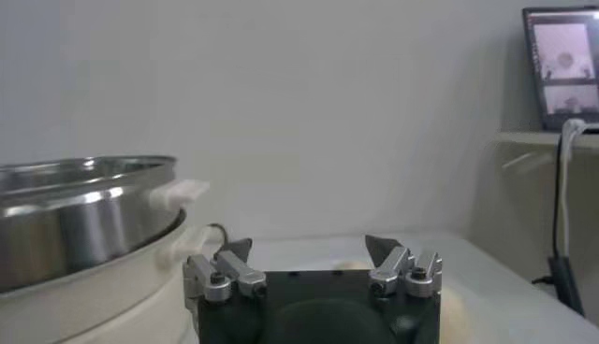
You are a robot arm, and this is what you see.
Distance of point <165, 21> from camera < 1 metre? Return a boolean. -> True
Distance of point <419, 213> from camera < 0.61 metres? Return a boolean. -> False
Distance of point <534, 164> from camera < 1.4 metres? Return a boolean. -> True
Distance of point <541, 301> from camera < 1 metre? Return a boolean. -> True
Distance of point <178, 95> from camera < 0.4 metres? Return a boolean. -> False
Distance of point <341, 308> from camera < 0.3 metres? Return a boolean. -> True
